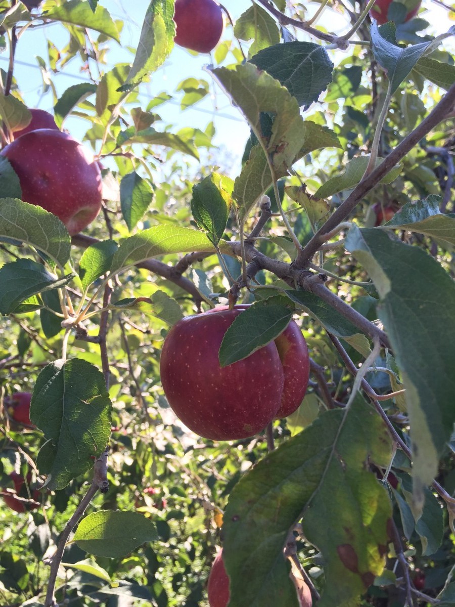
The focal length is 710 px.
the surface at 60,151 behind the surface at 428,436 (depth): 251 millimetres
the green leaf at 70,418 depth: 416 millimetres
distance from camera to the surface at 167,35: 393 millimetres
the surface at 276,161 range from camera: 371 millimetres
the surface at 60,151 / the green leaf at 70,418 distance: 207 millimetres
